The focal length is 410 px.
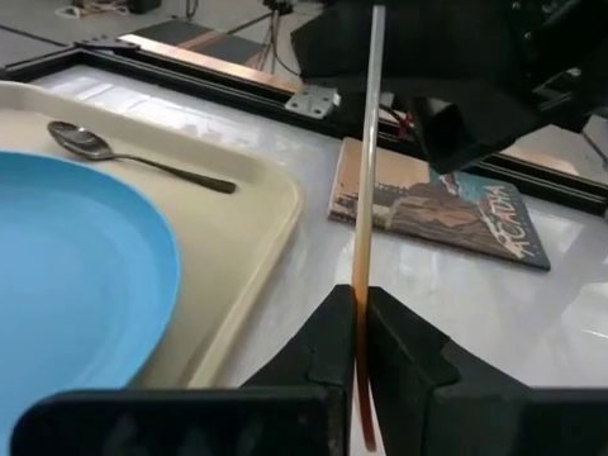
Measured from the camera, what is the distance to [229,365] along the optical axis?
243 mm

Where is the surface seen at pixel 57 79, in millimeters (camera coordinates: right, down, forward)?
(-292, -177, 496)

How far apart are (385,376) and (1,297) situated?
10.57 inches

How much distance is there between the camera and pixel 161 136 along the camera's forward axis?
402mm

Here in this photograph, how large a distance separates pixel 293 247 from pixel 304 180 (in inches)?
4.37

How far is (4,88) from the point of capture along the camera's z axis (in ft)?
1.339

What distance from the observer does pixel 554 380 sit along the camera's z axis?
11.18 inches

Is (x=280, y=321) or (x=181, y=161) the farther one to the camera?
(x=181, y=161)

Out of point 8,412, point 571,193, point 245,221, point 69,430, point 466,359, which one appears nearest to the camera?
point 69,430

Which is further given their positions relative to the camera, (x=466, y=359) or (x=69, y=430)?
(x=466, y=359)

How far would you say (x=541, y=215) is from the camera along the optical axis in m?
0.480

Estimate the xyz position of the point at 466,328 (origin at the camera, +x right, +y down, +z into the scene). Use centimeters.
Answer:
(12.5, 7.7, 30.7)

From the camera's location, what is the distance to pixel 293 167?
17.65 inches

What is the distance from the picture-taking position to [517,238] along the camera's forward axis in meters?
0.404

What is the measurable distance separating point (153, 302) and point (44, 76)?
0.399 meters

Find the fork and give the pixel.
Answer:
(364, 227)

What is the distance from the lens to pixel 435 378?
0.059 m

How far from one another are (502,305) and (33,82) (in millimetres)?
542
